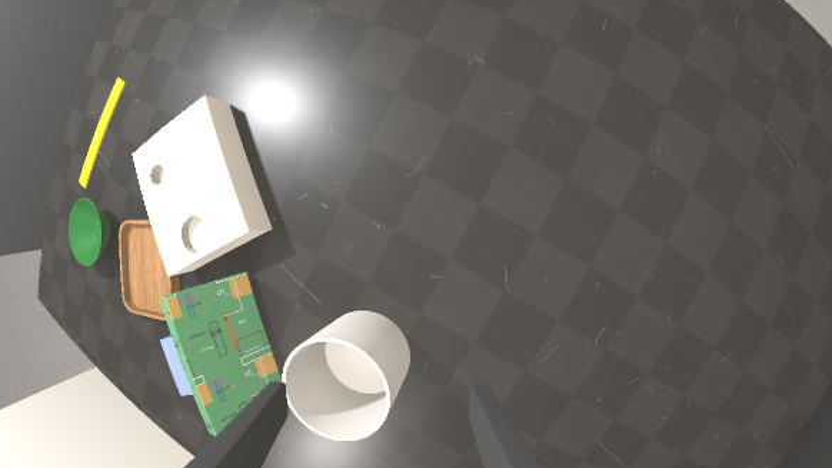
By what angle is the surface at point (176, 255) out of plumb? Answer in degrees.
90

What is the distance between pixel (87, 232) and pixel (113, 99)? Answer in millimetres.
195

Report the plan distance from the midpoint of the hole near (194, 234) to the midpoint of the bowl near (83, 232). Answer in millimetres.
229

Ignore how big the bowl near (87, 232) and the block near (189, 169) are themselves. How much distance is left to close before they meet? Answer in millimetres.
103

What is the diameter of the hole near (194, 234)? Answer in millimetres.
39

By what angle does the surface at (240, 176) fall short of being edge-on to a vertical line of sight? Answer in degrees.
0

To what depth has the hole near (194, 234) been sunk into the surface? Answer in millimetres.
12

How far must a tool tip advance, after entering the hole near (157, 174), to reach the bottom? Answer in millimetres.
14

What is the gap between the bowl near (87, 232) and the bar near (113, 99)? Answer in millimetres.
47

